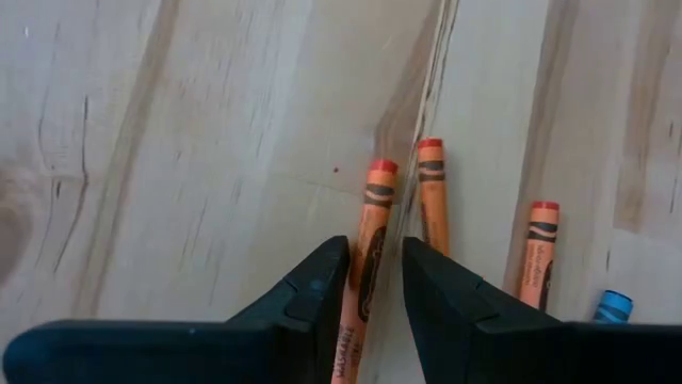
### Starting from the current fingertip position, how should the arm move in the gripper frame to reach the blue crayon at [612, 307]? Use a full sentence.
To bring the fingertips to the blue crayon at [612, 307], the gripper must move 0.088 meters to the right, 0.026 meters down and 0.007 meters forward.

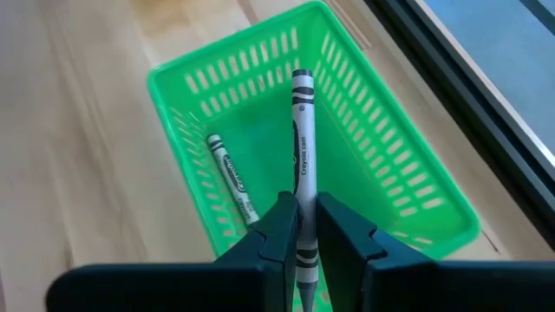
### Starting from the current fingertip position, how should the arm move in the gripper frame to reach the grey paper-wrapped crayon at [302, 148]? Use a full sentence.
To bring the fingertips to the grey paper-wrapped crayon at [302, 148], the gripper must move 0.003 meters to the left, 0.022 meters up and 0.003 meters forward.

